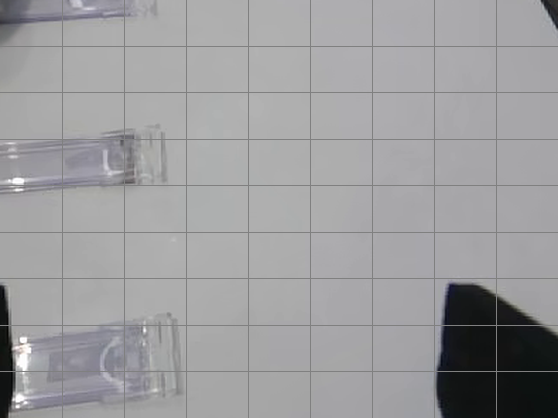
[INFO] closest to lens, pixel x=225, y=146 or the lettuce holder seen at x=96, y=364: The lettuce holder seen at x=96, y=364
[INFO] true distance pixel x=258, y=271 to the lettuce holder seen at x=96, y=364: 8.8 cm
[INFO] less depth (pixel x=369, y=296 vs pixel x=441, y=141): Pixel x=369, y=296
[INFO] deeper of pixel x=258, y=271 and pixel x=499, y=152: Pixel x=499, y=152
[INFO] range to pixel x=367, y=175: 38.6 cm
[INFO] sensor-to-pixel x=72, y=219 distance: 35.1 cm
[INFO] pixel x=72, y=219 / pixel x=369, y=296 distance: 15.5 cm
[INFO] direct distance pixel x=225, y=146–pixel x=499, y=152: 15.7 cm
